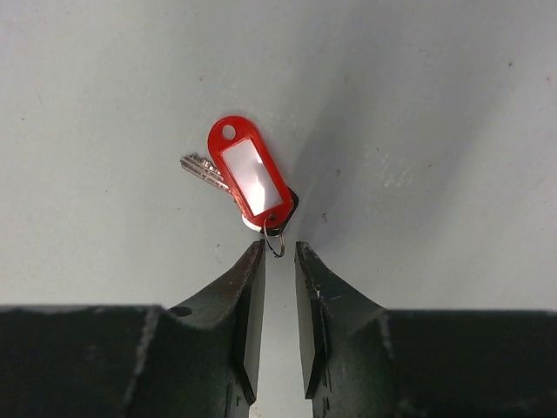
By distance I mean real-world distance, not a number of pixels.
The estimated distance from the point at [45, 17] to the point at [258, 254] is 12.6 cm.
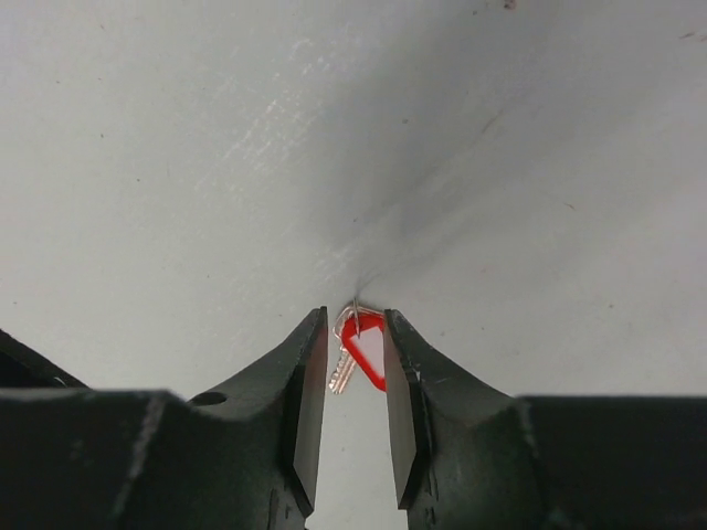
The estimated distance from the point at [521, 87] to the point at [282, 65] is 8.0 cm.
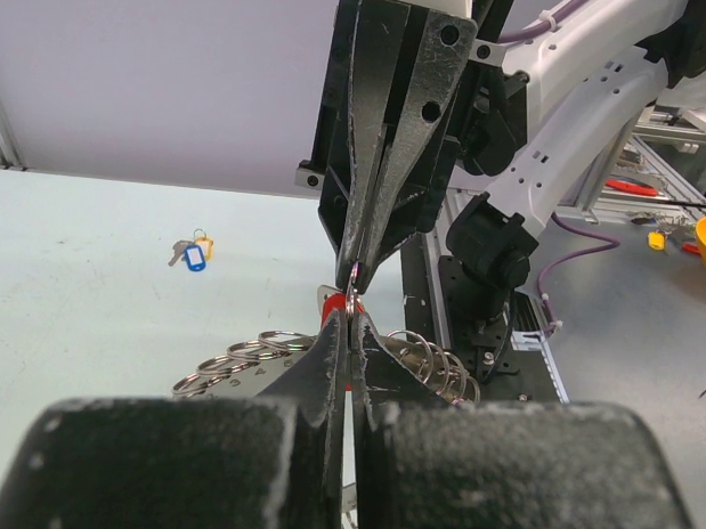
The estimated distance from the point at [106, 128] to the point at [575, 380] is 81.5 cm.
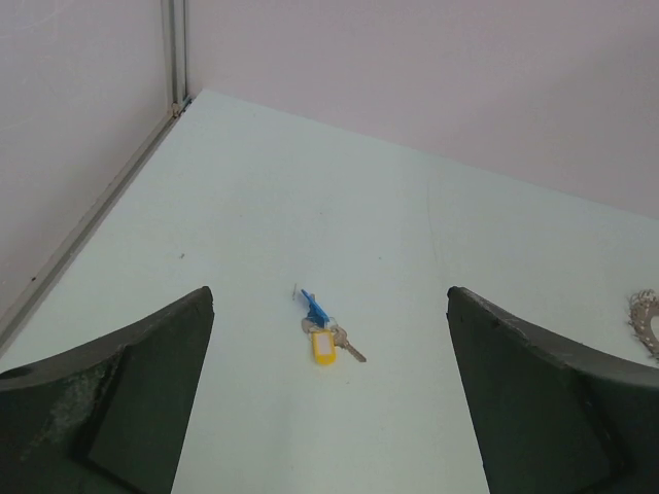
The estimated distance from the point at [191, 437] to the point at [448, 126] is 62.7 cm.
